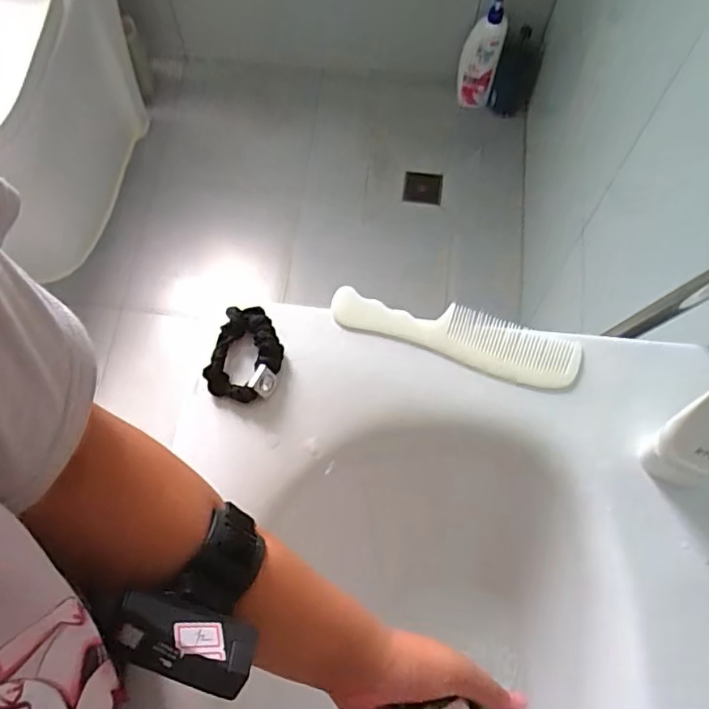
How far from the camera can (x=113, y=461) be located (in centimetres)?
28.3

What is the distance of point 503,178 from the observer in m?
1.624

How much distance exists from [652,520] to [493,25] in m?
1.463

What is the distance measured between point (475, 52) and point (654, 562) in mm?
1519

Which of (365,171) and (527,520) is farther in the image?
(365,171)

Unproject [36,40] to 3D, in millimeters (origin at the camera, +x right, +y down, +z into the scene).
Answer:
(-800, -769, 1545)

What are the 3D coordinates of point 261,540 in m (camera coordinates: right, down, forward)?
(-0.054, 0.107, 0.311)

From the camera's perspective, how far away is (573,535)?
48.2 cm

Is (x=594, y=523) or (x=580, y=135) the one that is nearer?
(x=594, y=523)

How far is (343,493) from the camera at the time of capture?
0.550m

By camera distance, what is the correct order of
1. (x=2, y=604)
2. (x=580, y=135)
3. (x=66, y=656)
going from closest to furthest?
(x=2, y=604), (x=66, y=656), (x=580, y=135)

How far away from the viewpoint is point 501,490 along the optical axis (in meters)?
0.508

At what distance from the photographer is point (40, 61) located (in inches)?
61.60

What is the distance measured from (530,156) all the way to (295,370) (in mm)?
1354

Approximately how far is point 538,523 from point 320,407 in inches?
8.77

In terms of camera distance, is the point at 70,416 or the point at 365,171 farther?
the point at 365,171

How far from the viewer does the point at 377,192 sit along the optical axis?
1.794 metres

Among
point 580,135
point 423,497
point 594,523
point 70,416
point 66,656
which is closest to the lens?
point 66,656

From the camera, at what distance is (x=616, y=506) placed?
1.518 feet

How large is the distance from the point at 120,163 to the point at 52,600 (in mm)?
1764

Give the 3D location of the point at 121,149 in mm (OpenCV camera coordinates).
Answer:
(-672, -573, 1727)

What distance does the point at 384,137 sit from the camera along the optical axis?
1722mm

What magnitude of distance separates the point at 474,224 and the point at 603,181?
33.5 centimetres
